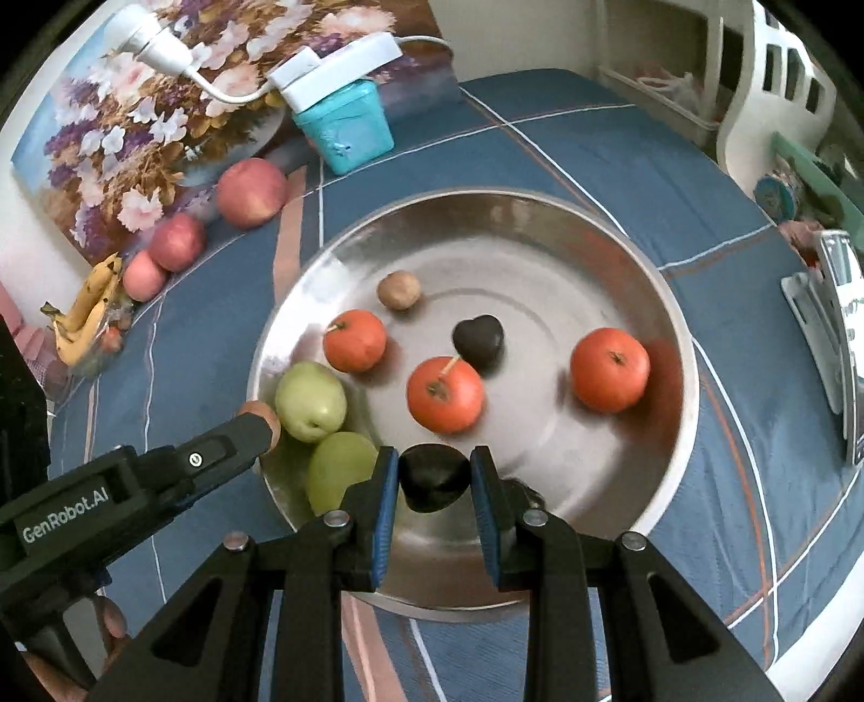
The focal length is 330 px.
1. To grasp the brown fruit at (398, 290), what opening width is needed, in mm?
Around 26 millimeters
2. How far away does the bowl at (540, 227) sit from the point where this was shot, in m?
Around 0.178 meters
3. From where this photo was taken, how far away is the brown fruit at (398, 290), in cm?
Around 18.8 centimeters
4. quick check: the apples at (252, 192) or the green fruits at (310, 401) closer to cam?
The green fruits
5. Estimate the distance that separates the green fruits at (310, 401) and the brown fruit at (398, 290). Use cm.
Around 8.1 centimeters
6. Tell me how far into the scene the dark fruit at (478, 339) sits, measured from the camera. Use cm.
Around 16.2 centimeters
